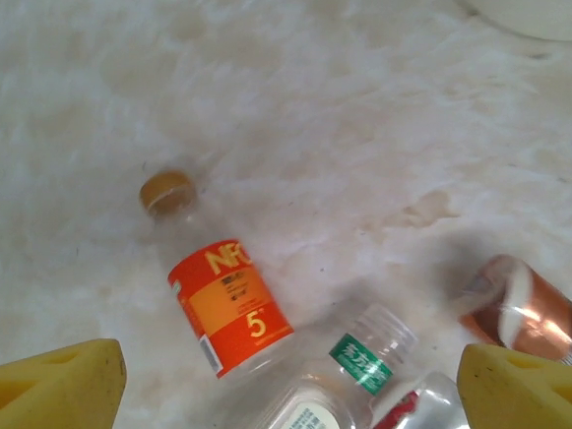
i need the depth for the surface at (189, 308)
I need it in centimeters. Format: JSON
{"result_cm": 24.7}
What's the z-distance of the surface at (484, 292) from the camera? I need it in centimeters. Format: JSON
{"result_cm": 24.5}
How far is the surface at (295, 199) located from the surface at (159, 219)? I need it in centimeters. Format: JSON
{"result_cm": 10.8}
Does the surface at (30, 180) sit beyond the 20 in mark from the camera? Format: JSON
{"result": false}
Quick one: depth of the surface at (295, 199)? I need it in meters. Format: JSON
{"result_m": 0.318}
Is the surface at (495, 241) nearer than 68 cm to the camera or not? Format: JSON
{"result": true}
